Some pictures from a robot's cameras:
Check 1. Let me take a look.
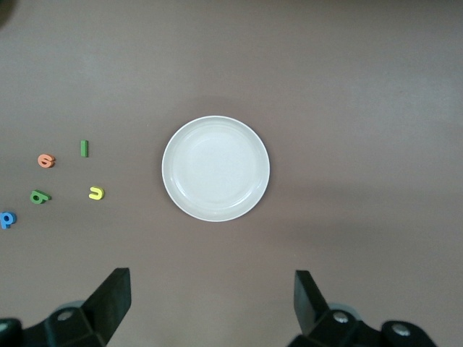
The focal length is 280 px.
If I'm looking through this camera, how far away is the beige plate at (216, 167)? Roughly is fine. 21 inches
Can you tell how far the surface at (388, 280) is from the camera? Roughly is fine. 23 inches
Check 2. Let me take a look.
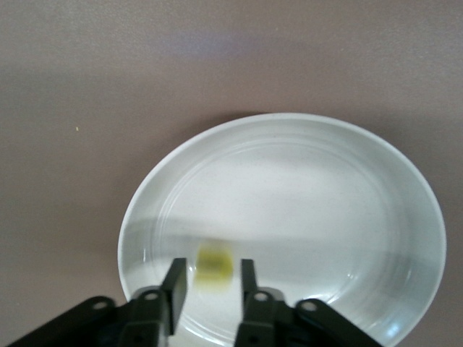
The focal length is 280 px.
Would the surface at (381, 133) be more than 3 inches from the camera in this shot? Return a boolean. True
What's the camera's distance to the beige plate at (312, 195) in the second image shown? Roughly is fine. 7 inches
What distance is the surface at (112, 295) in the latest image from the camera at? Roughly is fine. 8 inches
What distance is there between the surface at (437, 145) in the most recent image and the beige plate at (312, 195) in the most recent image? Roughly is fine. 3 inches
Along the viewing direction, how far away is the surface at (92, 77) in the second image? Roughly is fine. 6 inches
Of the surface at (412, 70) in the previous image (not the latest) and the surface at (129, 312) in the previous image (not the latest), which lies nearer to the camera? The surface at (412, 70) in the previous image (not the latest)
